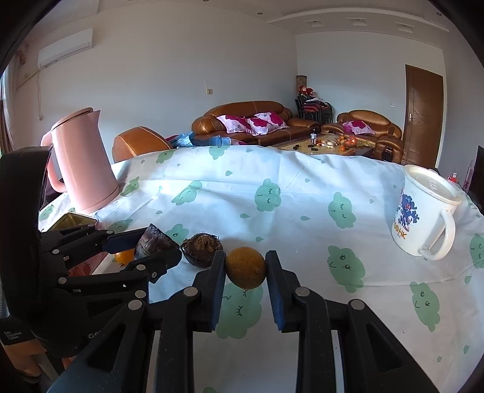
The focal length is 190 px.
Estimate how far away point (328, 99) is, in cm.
334.1
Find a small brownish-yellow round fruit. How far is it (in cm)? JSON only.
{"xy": [244, 262], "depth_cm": 10.5}
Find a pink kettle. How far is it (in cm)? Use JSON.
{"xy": [89, 180], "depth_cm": 29.7}
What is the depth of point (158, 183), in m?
0.36
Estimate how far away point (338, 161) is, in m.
0.29
